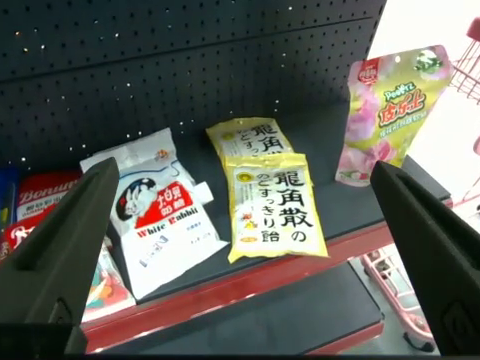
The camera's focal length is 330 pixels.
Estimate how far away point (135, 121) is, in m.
0.543
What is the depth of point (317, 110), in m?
0.656
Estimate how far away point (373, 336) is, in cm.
77.0
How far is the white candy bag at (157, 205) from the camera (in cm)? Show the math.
Real span ≈ 12.1 cm
Edge pixels: (115, 227), (194, 187)
Span in pixels = √((194 − 115)² + (227 − 187)²) = 89 px
Distance = focal length × real span ÷ span in pixels = 330 × 12.1 ÷ 89 = 44.9 cm
